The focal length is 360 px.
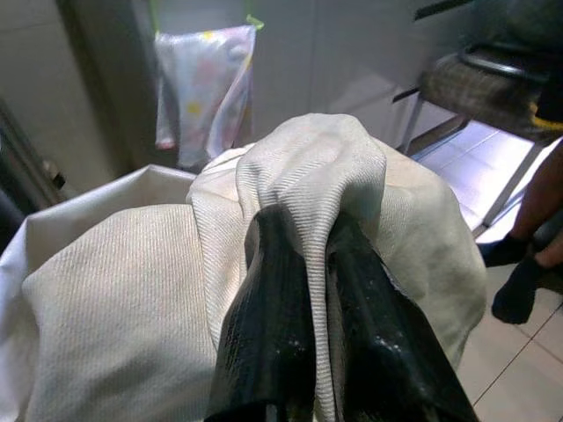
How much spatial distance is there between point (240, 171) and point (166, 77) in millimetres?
472

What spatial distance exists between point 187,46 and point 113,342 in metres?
0.526

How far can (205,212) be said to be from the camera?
0.110m

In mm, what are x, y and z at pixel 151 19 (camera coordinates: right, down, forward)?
(-190, -275, 527)

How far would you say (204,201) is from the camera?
11.3 cm

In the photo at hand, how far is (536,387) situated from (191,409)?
1020 millimetres

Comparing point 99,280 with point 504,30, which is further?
point 504,30

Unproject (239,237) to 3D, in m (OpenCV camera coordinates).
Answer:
(-0.012, 0.010, 0.107)

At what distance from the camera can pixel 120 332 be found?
0.086m

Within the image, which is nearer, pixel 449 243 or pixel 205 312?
pixel 205 312

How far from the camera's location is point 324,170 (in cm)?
10.0

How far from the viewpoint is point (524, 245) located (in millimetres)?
928

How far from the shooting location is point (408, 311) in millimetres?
62

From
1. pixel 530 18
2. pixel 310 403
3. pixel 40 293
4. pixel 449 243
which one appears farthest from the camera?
pixel 530 18

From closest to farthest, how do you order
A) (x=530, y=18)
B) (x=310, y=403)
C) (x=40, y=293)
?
(x=310, y=403), (x=40, y=293), (x=530, y=18)

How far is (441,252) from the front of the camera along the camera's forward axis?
13.8 cm

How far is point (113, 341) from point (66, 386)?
0.49 inches

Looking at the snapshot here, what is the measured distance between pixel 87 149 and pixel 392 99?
2.711 ft

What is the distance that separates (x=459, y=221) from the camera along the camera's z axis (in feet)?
0.497

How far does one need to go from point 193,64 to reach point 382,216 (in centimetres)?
49.9

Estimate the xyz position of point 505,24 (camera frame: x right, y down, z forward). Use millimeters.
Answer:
(580, -468, 917)

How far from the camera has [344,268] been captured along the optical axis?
70 millimetres

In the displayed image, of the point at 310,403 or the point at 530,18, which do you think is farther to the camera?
the point at 530,18
